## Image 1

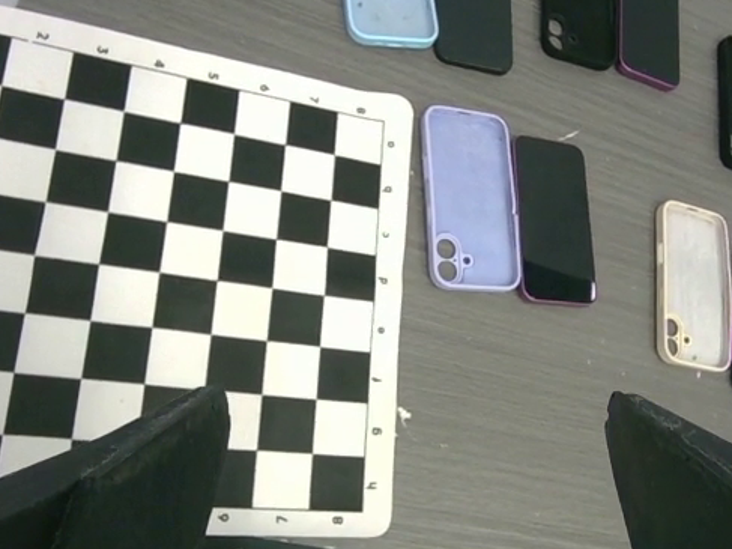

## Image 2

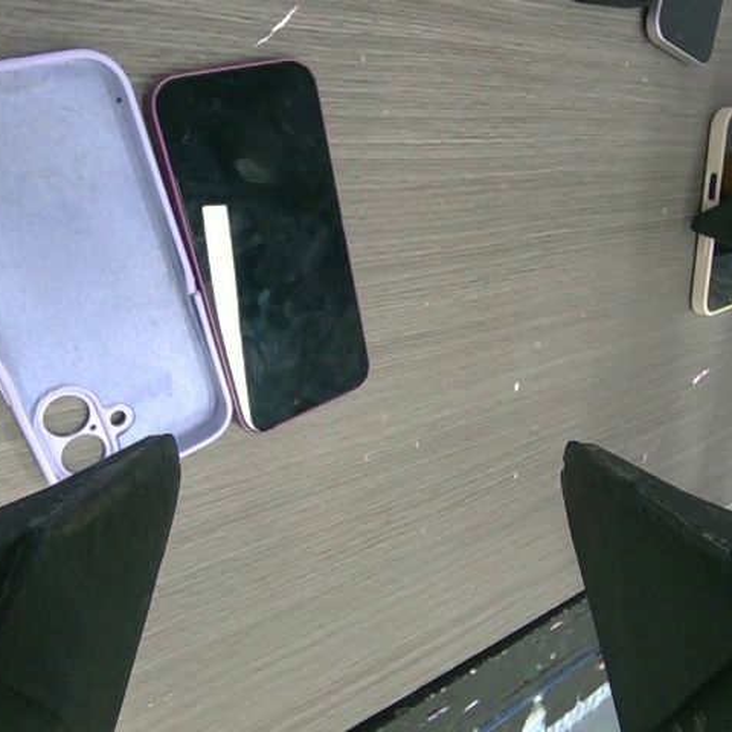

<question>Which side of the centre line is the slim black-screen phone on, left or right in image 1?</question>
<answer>right</answer>
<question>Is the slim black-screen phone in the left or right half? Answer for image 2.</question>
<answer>left</answer>
